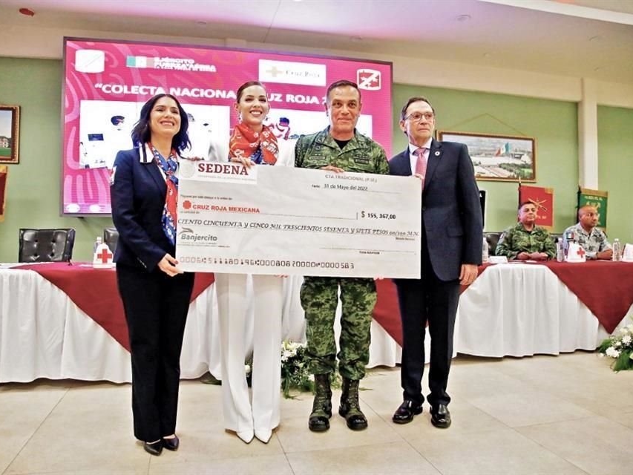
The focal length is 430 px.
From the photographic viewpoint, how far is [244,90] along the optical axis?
1698 millimetres

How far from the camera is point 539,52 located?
221 inches

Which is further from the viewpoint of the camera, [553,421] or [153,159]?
[553,421]

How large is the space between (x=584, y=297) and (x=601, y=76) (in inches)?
188

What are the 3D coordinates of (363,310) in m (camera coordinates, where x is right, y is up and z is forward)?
(0.20, -0.31, 1.83)

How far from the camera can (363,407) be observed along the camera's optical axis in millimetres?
2121

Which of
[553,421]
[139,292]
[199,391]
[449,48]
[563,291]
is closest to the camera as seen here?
[139,292]

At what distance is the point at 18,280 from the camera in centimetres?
236

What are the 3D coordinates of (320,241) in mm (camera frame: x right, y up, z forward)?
(14, -16, 1719)

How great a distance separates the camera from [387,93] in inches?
203

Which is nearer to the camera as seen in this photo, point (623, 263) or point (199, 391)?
point (199, 391)

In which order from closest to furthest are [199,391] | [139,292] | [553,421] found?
[139,292] → [553,421] → [199,391]

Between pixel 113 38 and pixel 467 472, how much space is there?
17.3ft

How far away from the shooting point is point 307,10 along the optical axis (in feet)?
14.7

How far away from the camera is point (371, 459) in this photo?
1.58 metres

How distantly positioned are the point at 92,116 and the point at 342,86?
3638 millimetres

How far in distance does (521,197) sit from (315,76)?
3.22 m

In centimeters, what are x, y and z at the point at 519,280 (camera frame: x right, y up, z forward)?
(143, -30, 310)

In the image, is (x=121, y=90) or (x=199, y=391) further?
(x=121, y=90)

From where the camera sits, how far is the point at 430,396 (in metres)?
1.97

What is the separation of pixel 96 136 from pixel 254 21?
209cm

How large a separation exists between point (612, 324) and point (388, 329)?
73.2 inches

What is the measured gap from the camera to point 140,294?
151 cm
